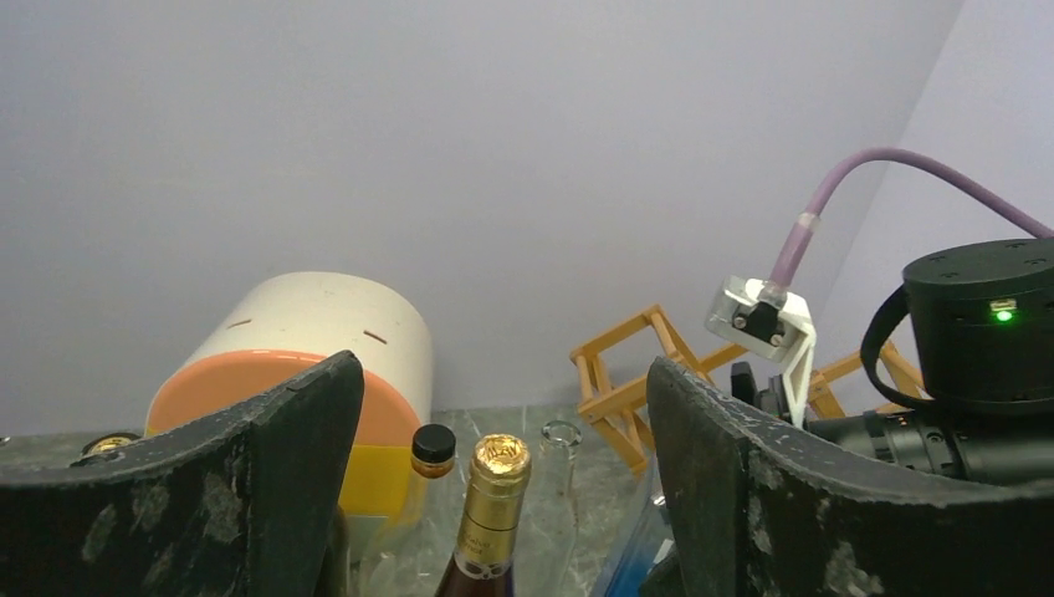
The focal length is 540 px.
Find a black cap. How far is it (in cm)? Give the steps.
Location: (433, 438)
Endpoints: (413, 444), (455, 444)
Apparent span = 455 - 413 = 42 px
True span ≈ 2.7 cm
Depth = focal length * true span / apparent span = 540 * 2.7 / 42 = 34.7 cm
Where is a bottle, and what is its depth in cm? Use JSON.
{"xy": [502, 447], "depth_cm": 25.5}
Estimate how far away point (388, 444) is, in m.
0.449
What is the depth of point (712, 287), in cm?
82.4
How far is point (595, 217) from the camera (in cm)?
70.7
